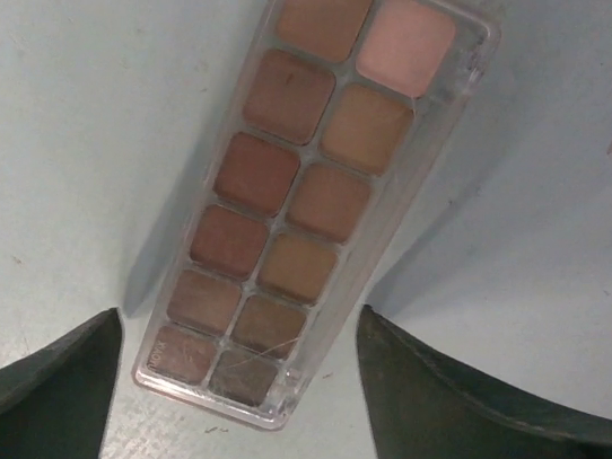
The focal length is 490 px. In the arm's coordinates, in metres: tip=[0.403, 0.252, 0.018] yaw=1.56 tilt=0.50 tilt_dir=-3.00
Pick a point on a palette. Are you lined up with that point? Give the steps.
Palette: pixel (363, 69)
Going straight down, the gripper lands at: (237, 321)
Offset right in the image ≈ 0.031 m
Offset up in the image ≈ 0.072 m
Image right, in the arm's axes = (cos(yaw), sin(yaw)) = (cos(1.56), sin(1.56)) = (0.011, 1.000)
Image up, in the arm's axes = (-sin(yaw), cos(yaw)) = (-1.000, 0.011)
Move = offset right * image right + offset up * image up = 0.031 * (0.011, 1.000) + 0.072 * (-1.000, 0.011) = (-0.072, 0.032) m
Target = tip + move = (0.403, 0.252) + (-0.072, 0.032) = (0.331, 0.284) m
Distance to move = sqrt((-0.072)^2 + 0.032^2) = 0.079 m
Lined up (within 0.02 m)? 0.079 >= 0.02, so no
